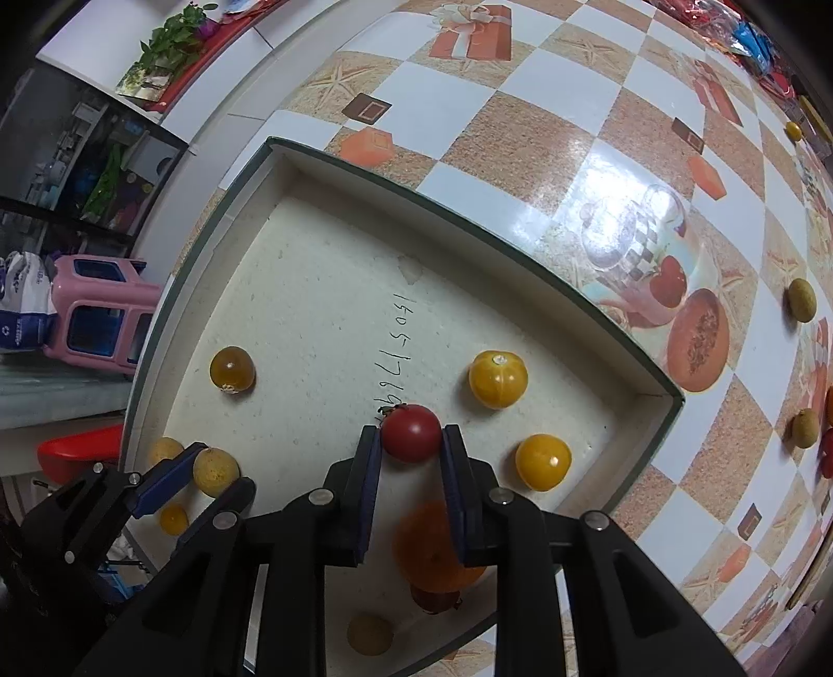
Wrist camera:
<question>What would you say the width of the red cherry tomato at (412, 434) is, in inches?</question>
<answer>around 0.9 in</answer>
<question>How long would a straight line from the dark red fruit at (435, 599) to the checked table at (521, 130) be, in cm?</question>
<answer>around 23.0 cm</answer>
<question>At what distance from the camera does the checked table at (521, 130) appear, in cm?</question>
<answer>around 13.0 cm</answer>
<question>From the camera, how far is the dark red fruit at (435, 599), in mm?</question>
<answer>around 111 mm</answer>
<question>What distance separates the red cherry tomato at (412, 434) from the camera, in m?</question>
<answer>around 0.113 m</answer>
